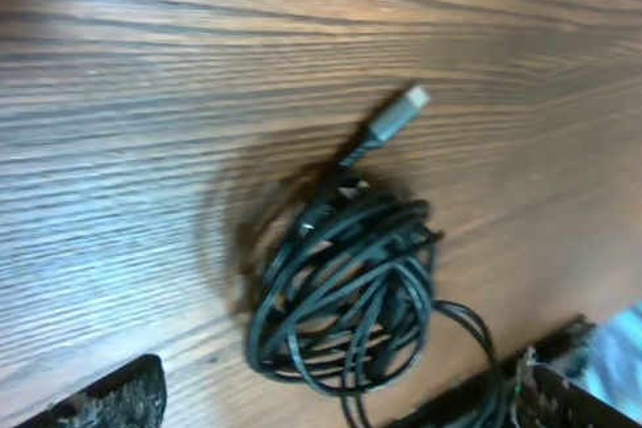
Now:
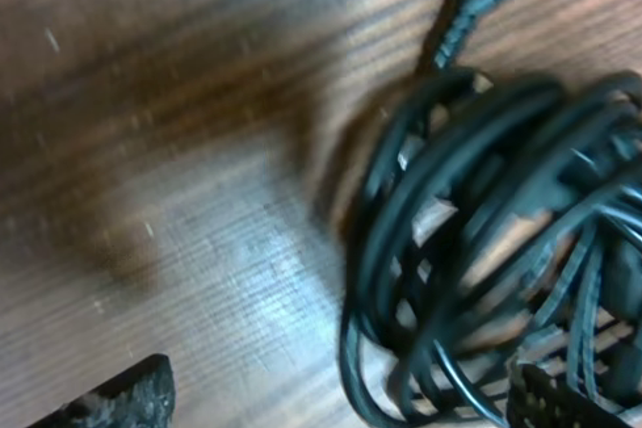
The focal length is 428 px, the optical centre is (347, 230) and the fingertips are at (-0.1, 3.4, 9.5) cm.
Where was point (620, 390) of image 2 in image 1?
[374, 372]
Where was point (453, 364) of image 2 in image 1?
[296, 339]
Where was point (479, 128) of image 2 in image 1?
[360, 211]
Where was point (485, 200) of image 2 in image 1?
[344, 245]
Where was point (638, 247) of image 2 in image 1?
[407, 289]
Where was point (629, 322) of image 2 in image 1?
[390, 332]
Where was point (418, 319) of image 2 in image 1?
[286, 308]
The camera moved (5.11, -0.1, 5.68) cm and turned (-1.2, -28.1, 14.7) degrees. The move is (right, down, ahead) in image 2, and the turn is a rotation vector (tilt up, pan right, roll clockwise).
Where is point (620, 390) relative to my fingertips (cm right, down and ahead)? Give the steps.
In image 1: (374, 372)
Lens distortion: small
With the camera's turn undone = (374, 372) rotated by (1.2, 28.1, -14.7) degrees = (653, 345)
Shift in y = 345 - 390 = -45 px
Pixels from centre = 345 - 230 = 115 px
Depth = (focal length * move down - pixels from centre * move ahead) / shift = (428 * (-0.1) - 115 * 5.68) / (-45) = (-42.8 - 653.2) / (-45) = -696 / (-45) = 15.5 cm
Right of the camera: about 10.0 cm
Down from the camera: about 5.9 cm
From the fingertips = (right, down, depth) - fingertips = (10.0, 5.9, 15.5) - (-0.1, 3.4, 9.5) = (10.1, 2.5, 6.0) cm
Between the fingers? no
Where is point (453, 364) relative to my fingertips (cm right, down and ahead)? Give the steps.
In image 1: (296, 339)
Lens distortion: small
With the camera's turn undone = (296, 339) rotated by (1.2, 28.1, -14.7) degrees = (543, 319)
Shift in x = 543 - 453 = 90 px
Pixels from centre = 543 - 347 = 196 px
Depth = (focal length * move right - pixels from centre * move ahead) / shift = (428 * 5.11 - 196 * 5.68) / 90 = (2187.08 - 1113.28) / 90 = 1073.8 / 90 = 11.9 cm
Right of the camera = (x - centre x) * depth / focal length = (453 - 347) * 11.9 / 428 = 2.9 cm
Down from the camera = (y - centre y) * depth / focal length = (364 - 230) * 11.9 / 428 = 3.7 cm
From the fingertips = (right, down, depth) - fingertips = (2.9, 3.7, 11.9) - (-0.1, 3.4, 9.5) = (3.0, 0.3, 2.4) cm
Between the fingers? no
